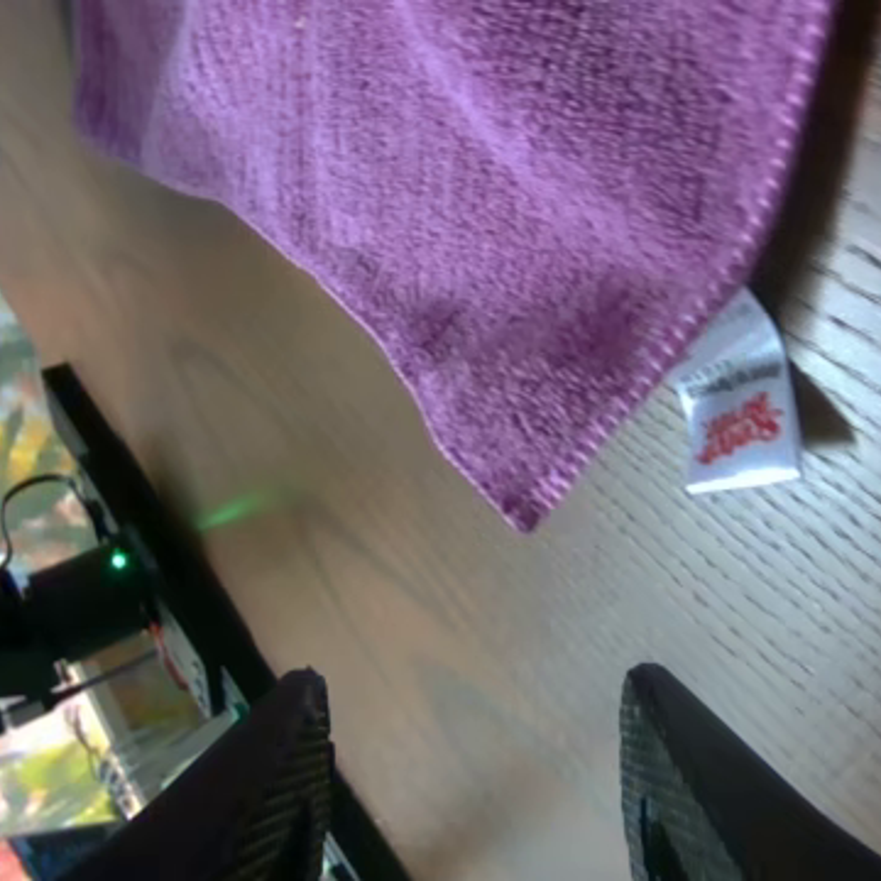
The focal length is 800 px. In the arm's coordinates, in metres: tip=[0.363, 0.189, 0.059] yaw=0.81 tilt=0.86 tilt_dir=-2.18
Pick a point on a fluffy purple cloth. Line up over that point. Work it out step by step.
Fluffy purple cloth: at (507, 160)
Going straight down, the gripper lands at: (784, 497)
Error right in the picture ≈ -0.067 m
Error up in the picture ≈ 0.045 m
Picture right, in the arm's axes = (cos(yaw), sin(yaw)) = (cos(0.81), sin(0.81)) = (0.689, 0.724)
Picture up, in the arm's axes = (-sin(yaw), cos(yaw)) = (-0.724, 0.689)
Move = error right · picture right + error up · picture up = -0.067 · (0.689, 0.724) + 0.045 · (-0.724, 0.689) = (-0.079, -0.018) m
Target = tip + move = (0.363, 0.189) + (-0.079, -0.018) = (0.284, 0.171) m
Length of the move = √((-0.079)² + (-0.018)²) = 0.081 m
Already lined up (within 0.02 m)? 0.081 ≥ 0.02, so no
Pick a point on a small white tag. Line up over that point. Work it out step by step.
Small white tag: at (730, 378)
Going straight down, the gripper lands at: (784, 497)
Error right in the picture ≈ -0.013 m
Error up in the picture ≈ 0.018 m
Picture right, in the arm's axes = (cos(yaw), sin(yaw)) = (cos(0.81), sin(0.81)) = (0.689, 0.724)
Picture up, in the arm's axes = (-sin(yaw), cos(yaw)) = (-0.724, 0.689)
Move = error right · picture right + error up · picture up = -0.013 · (0.689, 0.724) + 0.018 · (-0.724, 0.689) = (-0.022, 0.003) m
Target = tip + move = (0.363, 0.189) + (-0.022, 0.003) = (0.341, 0.192) m
Length of the move = √((-0.022)² + 0.003²) = 0.022 m
Already lined up (within 0.02 m)? 0.022 ≥ 0.02, so no
